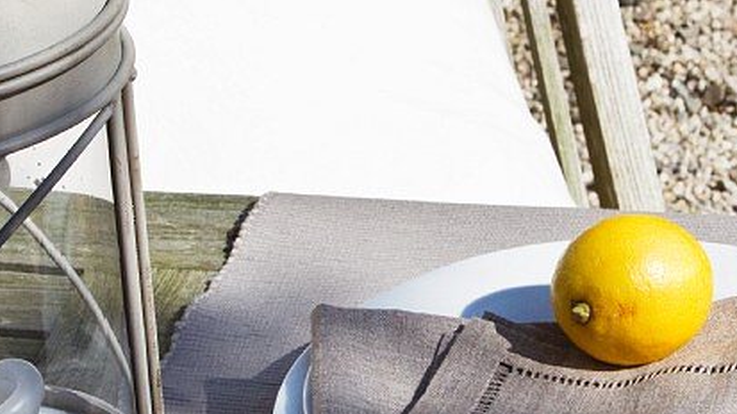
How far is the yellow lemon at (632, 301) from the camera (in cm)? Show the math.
Endpoints: (550, 293), (713, 293)
Actual size ≈ 8.7 cm
Apparent size = 713 − 550 = 163 px
Focal length ≈ 1990 px
Depth = focal length × actual size ÷ apparent size = 1990 × 8.7 ÷ 163 = 106.2 cm
